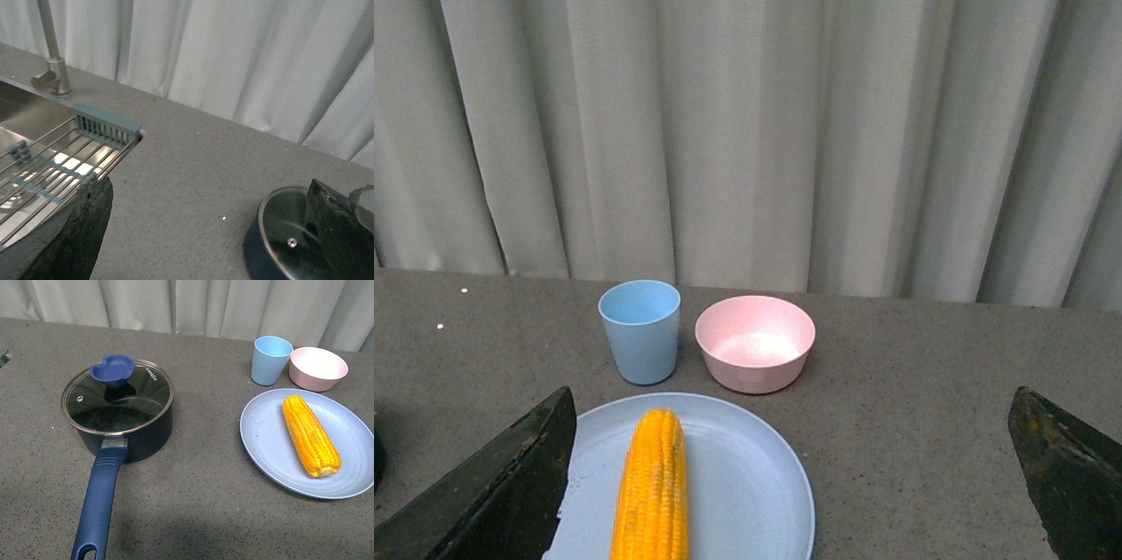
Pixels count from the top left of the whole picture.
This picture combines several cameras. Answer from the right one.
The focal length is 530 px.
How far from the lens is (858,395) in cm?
50.5

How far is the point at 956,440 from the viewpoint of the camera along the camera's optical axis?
0.457 metres

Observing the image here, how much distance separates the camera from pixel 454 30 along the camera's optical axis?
0.508 metres

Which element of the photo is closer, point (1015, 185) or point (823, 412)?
point (823, 412)

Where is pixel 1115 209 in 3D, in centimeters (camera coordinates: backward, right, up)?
(-60.6, 42.2, 8.1)

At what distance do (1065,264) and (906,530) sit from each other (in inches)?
16.09

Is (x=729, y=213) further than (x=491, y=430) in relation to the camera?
Yes

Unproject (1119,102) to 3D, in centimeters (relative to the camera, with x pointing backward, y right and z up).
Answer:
(-52.3, 36.6, 17.6)

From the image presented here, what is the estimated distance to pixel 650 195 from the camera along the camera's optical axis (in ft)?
2.011

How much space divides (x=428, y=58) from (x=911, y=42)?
496 millimetres

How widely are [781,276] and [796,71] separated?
246 mm

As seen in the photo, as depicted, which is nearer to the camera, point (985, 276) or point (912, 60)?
point (912, 60)

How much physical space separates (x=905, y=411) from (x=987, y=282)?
0.273 meters

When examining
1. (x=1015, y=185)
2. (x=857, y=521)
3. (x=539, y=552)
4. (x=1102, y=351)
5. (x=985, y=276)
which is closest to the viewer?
(x=539, y=552)

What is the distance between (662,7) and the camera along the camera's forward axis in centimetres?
52.4

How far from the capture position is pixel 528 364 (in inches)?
21.19

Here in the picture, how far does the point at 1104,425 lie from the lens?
47.6cm

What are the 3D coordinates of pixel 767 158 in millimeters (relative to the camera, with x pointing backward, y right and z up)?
(-576, 21, 132)

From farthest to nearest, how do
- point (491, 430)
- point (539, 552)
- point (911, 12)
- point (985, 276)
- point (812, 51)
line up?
point (985, 276) > point (812, 51) > point (911, 12) > point (491, 430) > point (539, 552)

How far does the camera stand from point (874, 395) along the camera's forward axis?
50.5 centimetres

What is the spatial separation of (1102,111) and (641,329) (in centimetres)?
50.3

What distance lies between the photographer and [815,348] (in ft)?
1.871

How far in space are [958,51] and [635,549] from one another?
0.545m
